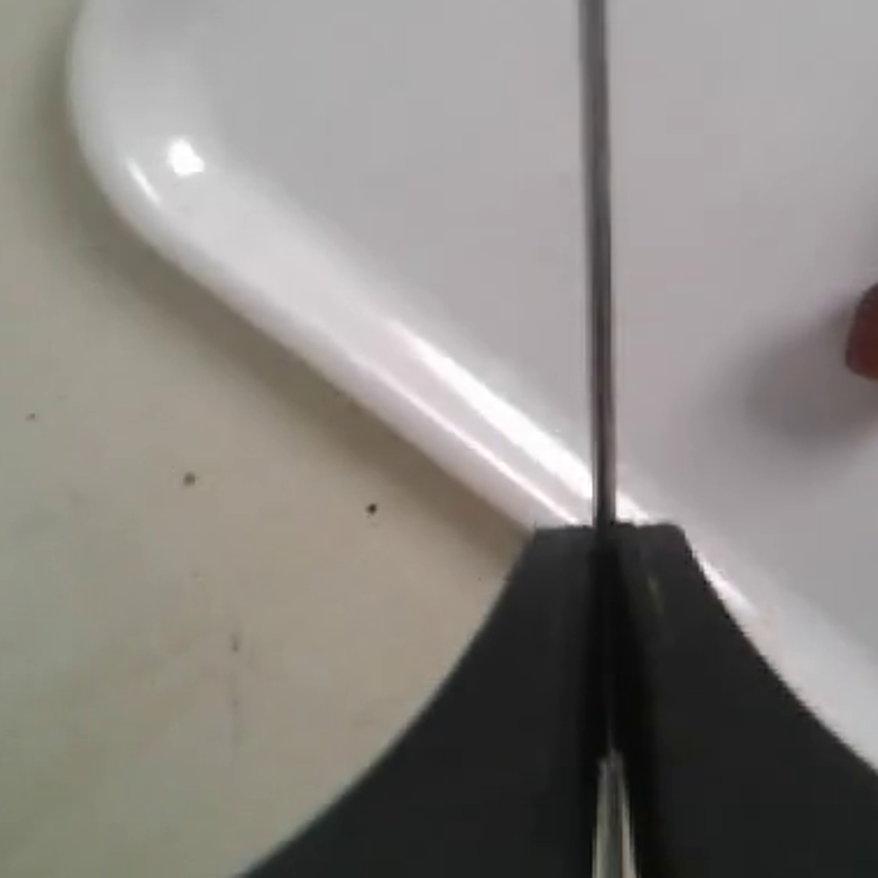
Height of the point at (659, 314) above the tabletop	0.0 in
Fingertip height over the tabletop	3.4 in
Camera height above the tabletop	7.7 in
